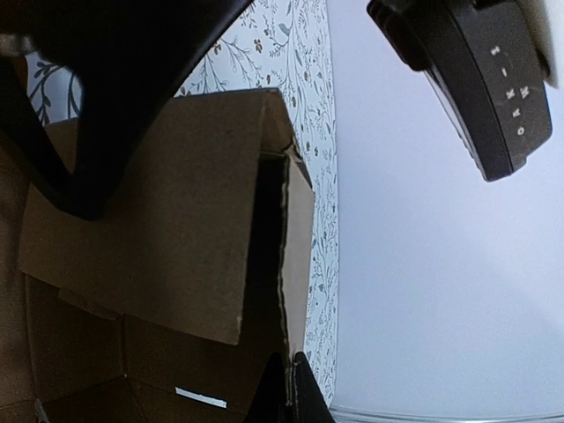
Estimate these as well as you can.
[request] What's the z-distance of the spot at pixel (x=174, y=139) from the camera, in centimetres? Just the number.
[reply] 6.8
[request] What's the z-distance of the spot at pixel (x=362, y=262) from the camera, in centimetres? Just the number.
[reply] 61.0
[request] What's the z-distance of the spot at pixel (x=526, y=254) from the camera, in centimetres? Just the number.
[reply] 46.9
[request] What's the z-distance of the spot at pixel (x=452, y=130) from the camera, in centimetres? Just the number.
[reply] 50.4
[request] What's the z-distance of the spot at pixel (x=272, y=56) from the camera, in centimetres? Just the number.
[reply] 31.1
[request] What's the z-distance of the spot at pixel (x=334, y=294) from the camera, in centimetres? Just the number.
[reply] 60.2
